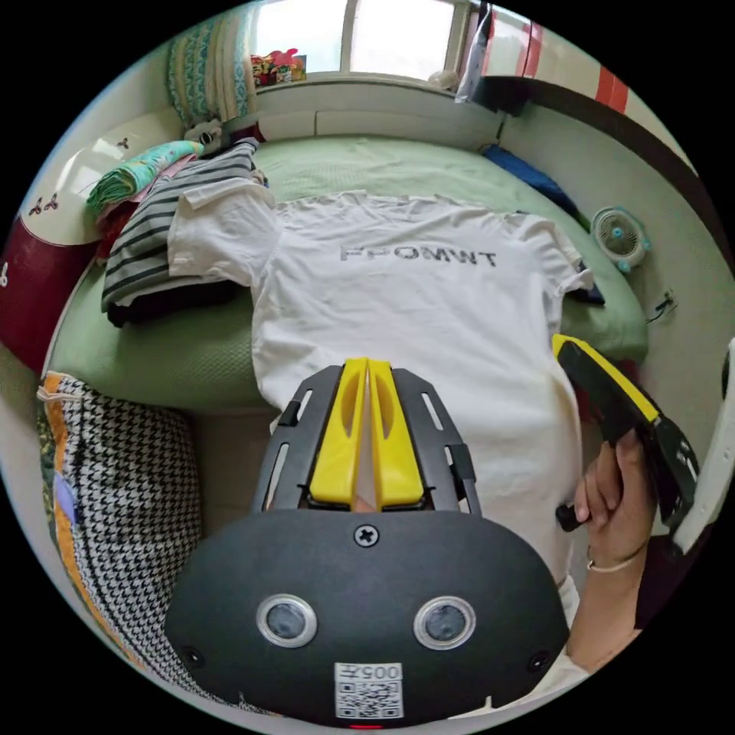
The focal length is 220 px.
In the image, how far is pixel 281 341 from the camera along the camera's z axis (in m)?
0.29

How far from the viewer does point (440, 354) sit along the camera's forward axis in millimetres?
296

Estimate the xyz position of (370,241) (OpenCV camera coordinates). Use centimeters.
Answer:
(0.1, -26.9, 38.9)

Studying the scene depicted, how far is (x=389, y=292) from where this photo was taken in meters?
0.34

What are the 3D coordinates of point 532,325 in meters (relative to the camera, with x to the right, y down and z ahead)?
(0.304, -0.092, 0.328)

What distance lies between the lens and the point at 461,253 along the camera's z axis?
15.12 inches

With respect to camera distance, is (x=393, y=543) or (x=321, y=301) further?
(x=321, y=301)

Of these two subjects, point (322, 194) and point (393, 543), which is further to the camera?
point (322, 194)

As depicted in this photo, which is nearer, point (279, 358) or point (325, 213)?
point (279, 358)

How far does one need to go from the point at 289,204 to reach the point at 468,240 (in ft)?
1.47

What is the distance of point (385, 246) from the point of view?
1.260 feet

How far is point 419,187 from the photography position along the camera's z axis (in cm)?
50.6

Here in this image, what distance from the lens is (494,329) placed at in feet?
1.03

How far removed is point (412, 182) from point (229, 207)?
56.2cm

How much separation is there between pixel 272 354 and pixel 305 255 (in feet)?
0.70

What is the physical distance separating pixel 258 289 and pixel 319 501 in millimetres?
374

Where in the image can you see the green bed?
[382, 164]

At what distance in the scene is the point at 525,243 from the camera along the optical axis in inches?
15.59
